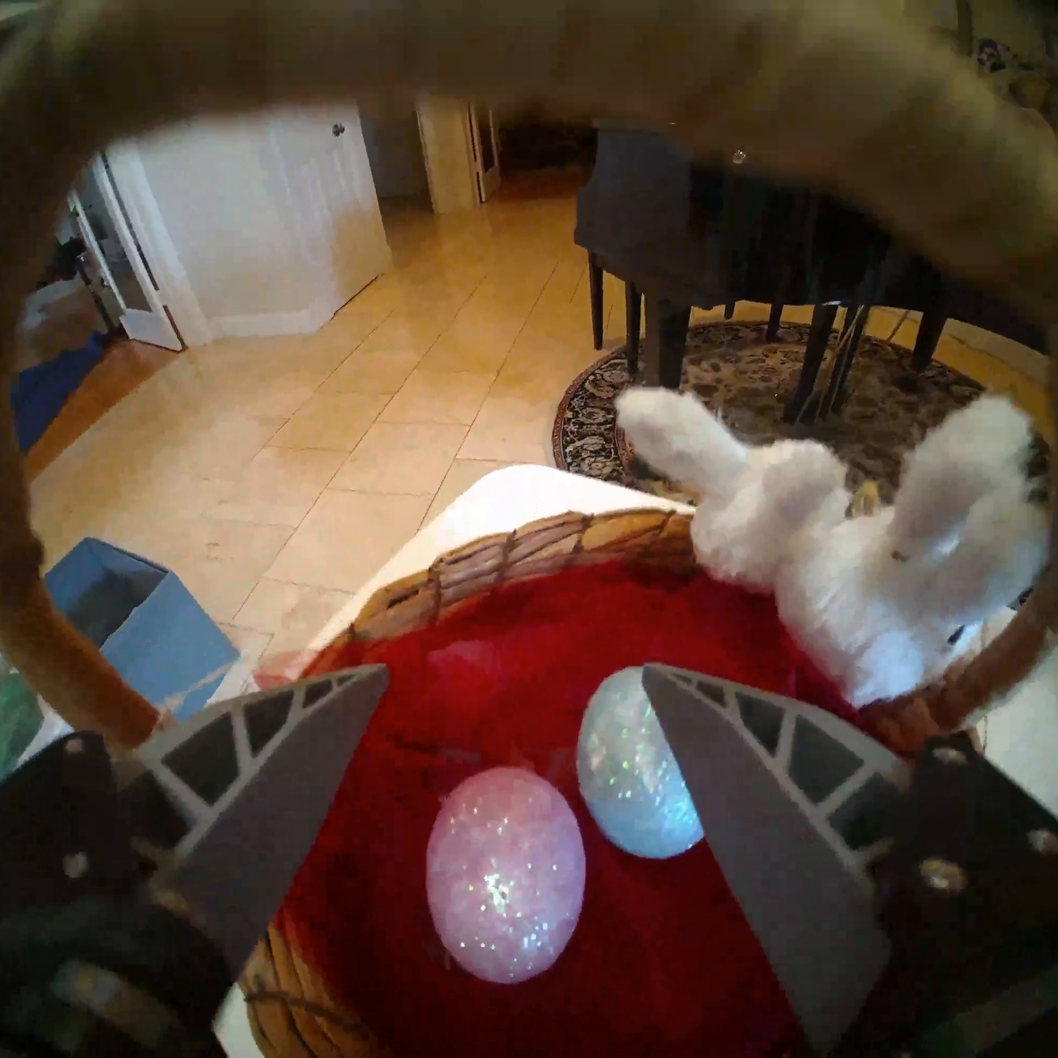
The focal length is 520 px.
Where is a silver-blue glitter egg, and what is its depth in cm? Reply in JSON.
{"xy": [632, 768], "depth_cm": 13.0}
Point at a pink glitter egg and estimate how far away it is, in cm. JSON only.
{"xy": [506, 871], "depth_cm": 11.1}
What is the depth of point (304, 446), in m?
1.943
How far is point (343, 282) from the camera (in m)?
2.886
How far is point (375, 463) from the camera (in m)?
1.823
